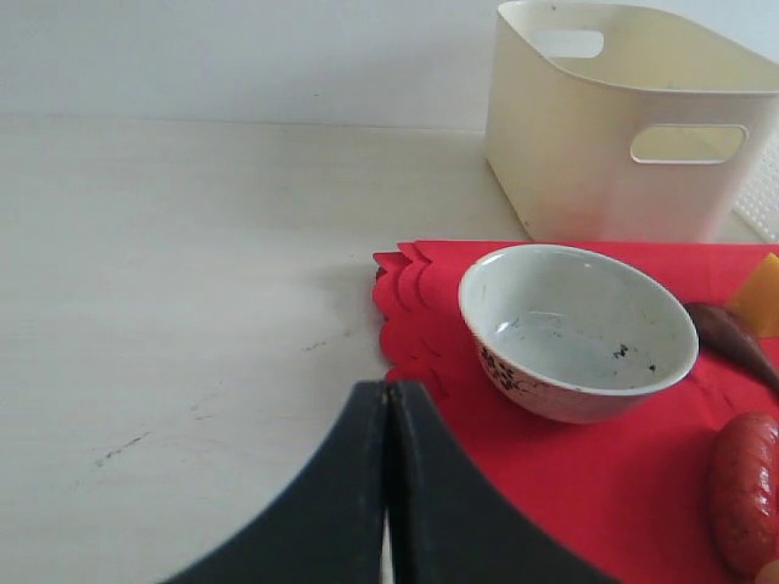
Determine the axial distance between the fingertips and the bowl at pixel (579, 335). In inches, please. 9.1 inches
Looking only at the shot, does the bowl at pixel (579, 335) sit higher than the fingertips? Yes
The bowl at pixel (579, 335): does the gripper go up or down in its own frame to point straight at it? Down
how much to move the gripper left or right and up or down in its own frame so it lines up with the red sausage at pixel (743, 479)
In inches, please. Right by 6.3 inches and down by 4.5 inches
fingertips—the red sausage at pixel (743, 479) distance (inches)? 9.1 inches
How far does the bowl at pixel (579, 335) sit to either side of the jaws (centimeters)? Right by 11.7 centimeters
